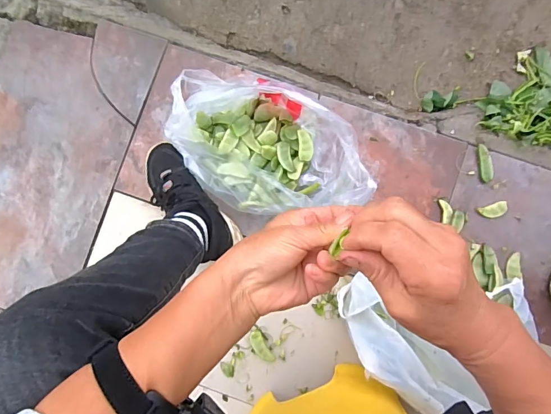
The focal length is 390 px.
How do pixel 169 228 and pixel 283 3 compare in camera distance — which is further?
pixel 283 3

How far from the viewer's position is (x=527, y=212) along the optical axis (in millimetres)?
702

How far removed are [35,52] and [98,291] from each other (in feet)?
1.902

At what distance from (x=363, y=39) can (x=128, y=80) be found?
481 millimetres

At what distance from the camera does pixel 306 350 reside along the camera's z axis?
0.686 meters

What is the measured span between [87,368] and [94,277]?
0.143 meters

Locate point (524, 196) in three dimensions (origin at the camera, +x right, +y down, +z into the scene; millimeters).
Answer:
(452, -19, 703)

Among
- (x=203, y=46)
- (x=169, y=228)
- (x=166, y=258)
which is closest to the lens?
(x=166, y=258)

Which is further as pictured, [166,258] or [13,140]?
[13,140]

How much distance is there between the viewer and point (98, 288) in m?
0.373

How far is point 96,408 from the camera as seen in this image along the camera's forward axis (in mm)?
249

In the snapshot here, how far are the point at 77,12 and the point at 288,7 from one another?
41.0 centimetres

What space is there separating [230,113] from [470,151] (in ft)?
1.448

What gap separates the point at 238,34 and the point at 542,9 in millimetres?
635

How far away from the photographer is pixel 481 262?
683 millimetres

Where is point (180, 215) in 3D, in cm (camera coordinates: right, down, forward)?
(-14.5, 1.3, 59.8)

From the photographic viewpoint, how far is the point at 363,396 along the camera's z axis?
584 mm

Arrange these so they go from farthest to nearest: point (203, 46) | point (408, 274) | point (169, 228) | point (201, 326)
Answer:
point (203, 46) > point (169, 228) > point (201, 326) > point (408, 274)

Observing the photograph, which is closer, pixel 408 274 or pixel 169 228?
pixel 408 274

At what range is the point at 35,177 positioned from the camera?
712 millimetres

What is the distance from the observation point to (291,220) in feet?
1.085

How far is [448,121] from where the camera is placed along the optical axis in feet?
2.477

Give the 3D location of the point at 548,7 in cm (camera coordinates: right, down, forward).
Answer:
(56.8, -41.4, 82.0)
